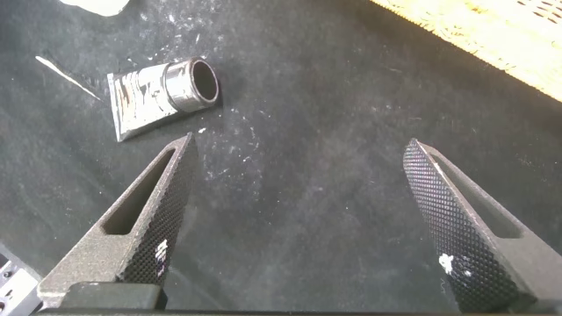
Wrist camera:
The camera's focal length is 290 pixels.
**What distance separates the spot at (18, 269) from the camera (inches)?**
14.9

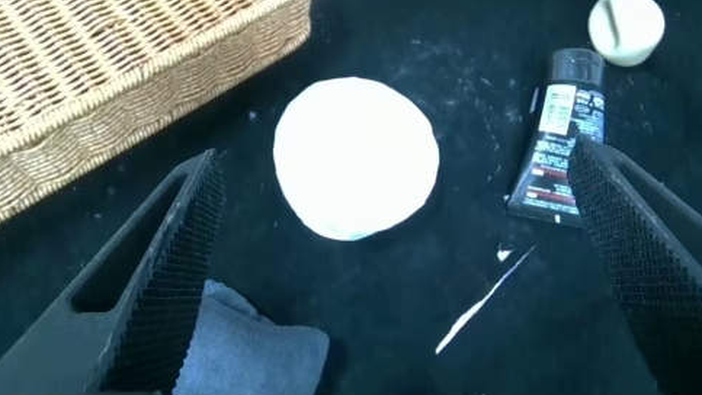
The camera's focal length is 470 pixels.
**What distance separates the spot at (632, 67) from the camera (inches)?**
16.0

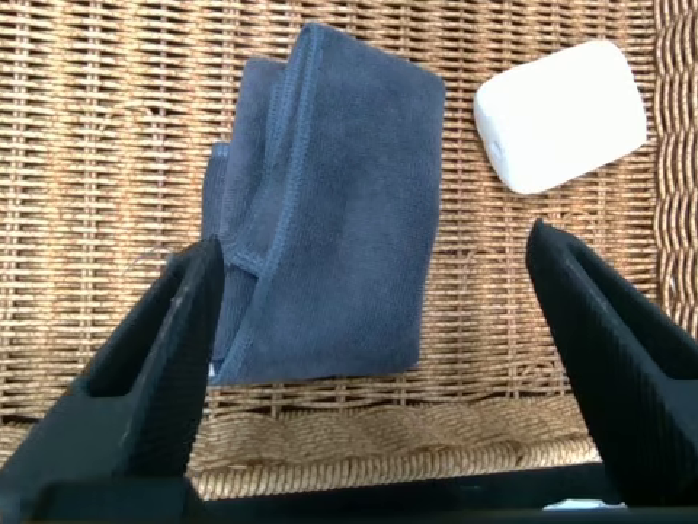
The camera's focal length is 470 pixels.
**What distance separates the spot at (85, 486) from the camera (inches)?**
2.3

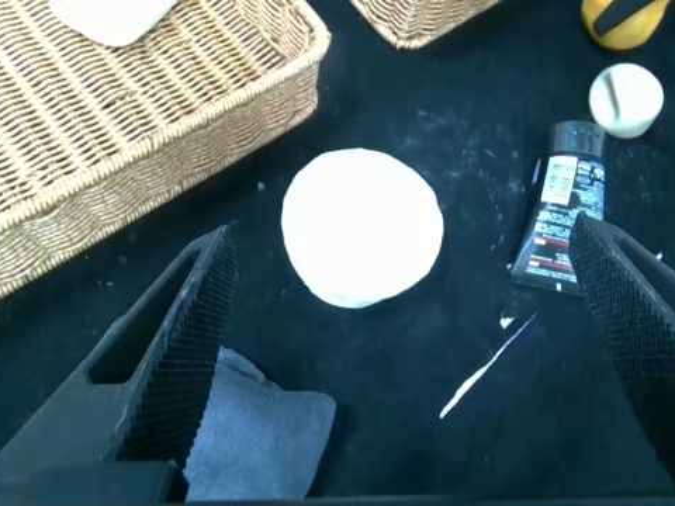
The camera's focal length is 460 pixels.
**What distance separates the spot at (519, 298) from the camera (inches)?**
12.8

